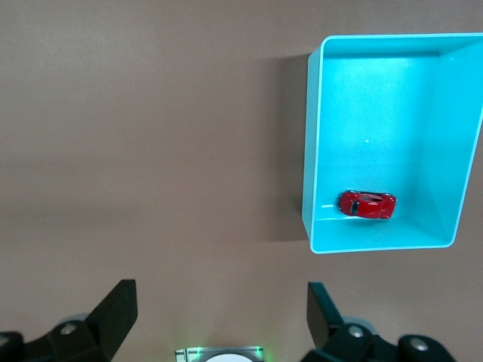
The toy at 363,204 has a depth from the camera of 50.9 cm.
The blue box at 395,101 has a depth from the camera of 49.5 cm.
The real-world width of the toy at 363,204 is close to 4.8 cm.
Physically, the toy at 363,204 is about 9.5 cm in length.
